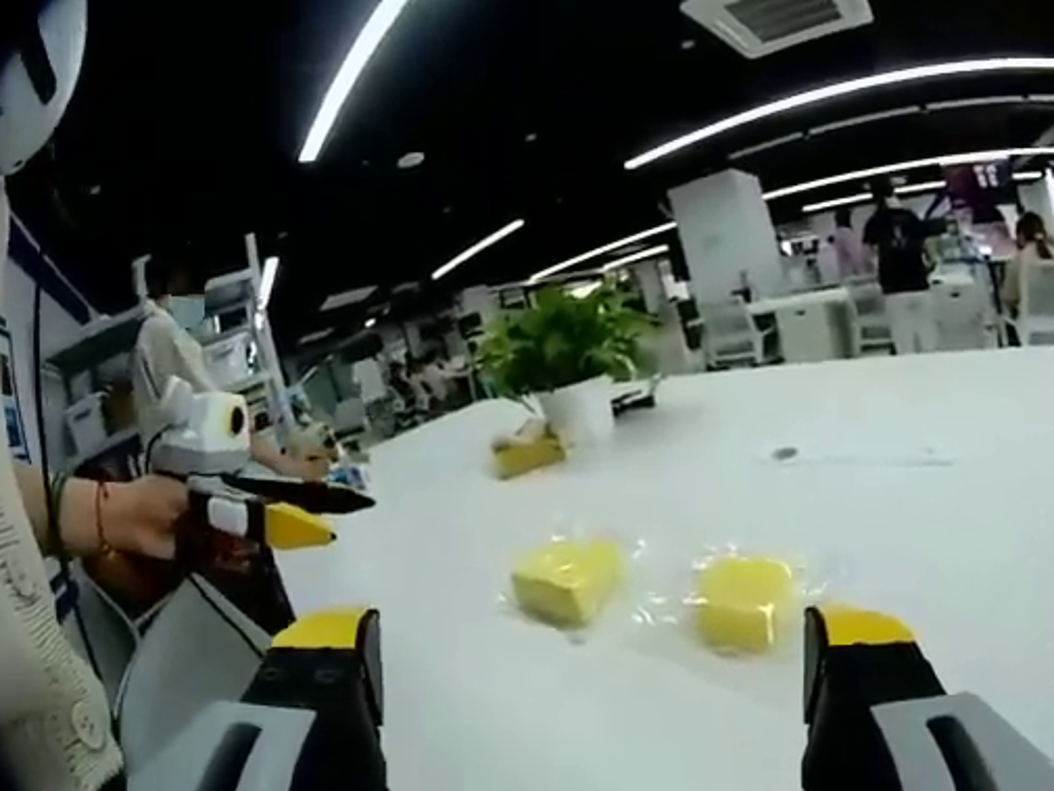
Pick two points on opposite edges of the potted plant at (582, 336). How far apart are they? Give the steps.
Real size ≈ 27.6 cm
Endpoints: (536, 397), (617, 291)
Size in pixels = √((617 - 536)² + (397 - 291)²) = 133 px
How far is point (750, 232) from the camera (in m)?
4.976
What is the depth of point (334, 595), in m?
0.505
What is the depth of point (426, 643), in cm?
37.5
